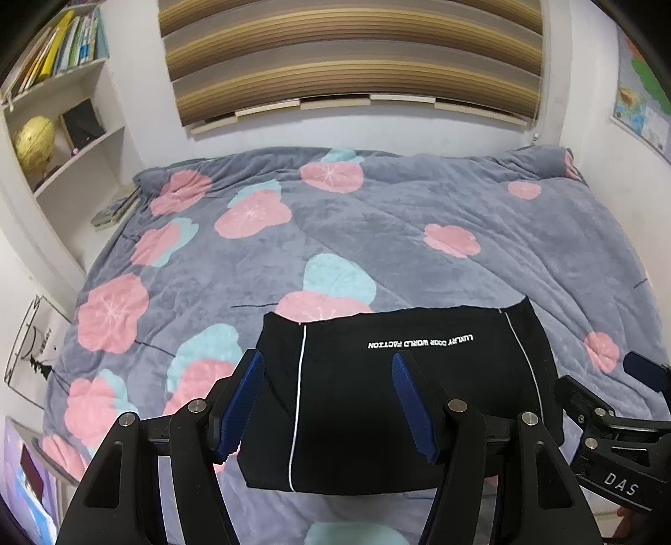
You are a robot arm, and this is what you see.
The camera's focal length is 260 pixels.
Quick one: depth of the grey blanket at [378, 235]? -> roughly 63.3 cm
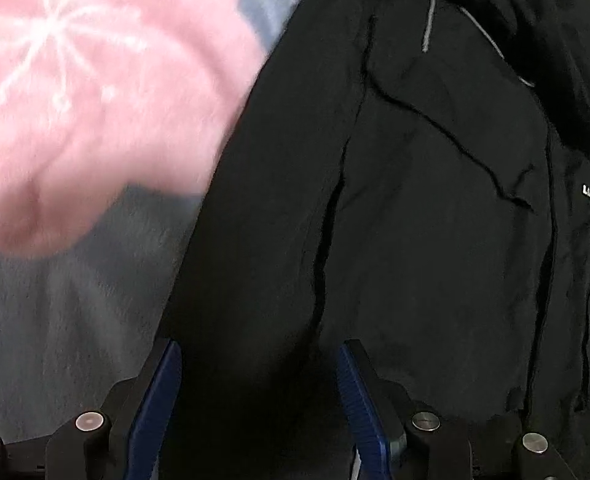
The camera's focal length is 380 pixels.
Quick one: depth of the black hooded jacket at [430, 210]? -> roughly 17.5 cm
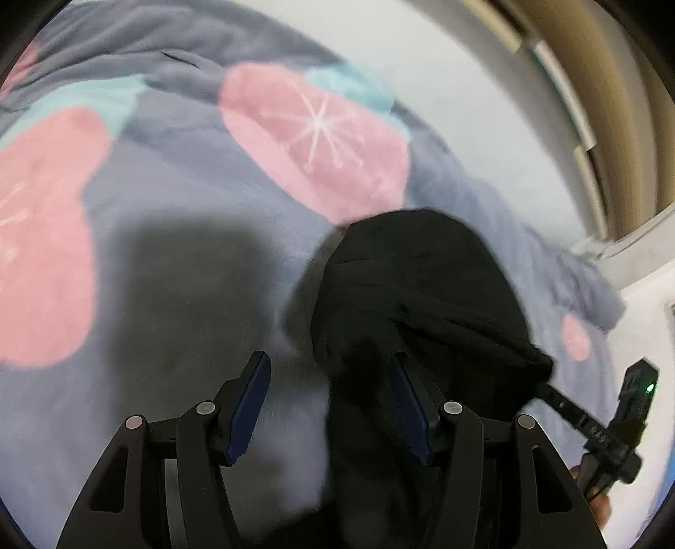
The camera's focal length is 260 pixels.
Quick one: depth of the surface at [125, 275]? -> roughly 10.7 cm
